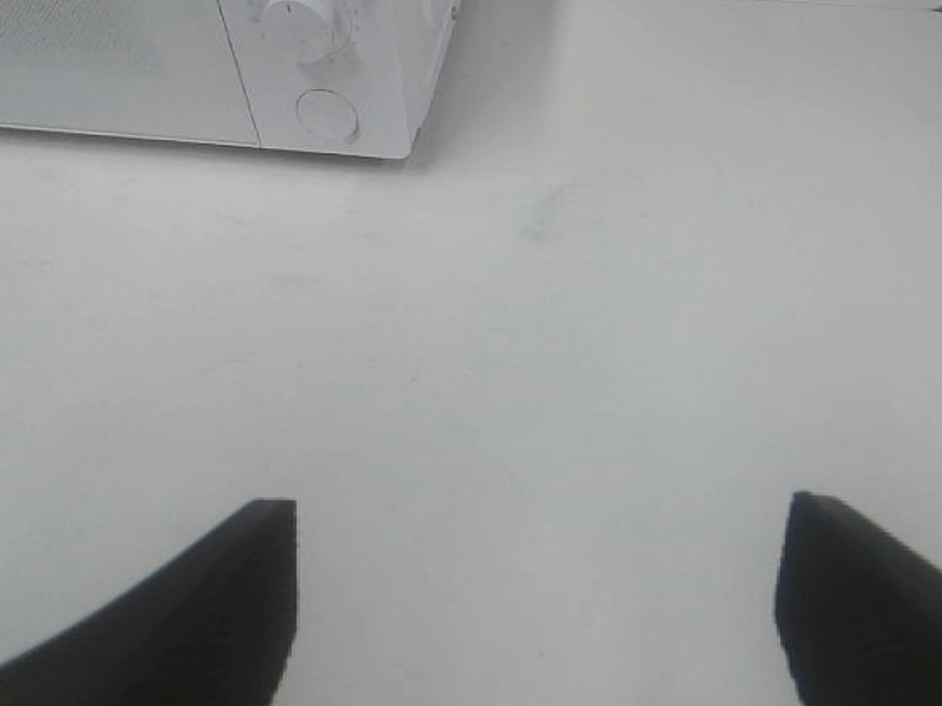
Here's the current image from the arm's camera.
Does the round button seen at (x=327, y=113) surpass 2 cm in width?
yes

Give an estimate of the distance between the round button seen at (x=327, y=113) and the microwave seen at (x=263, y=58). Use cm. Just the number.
4.5

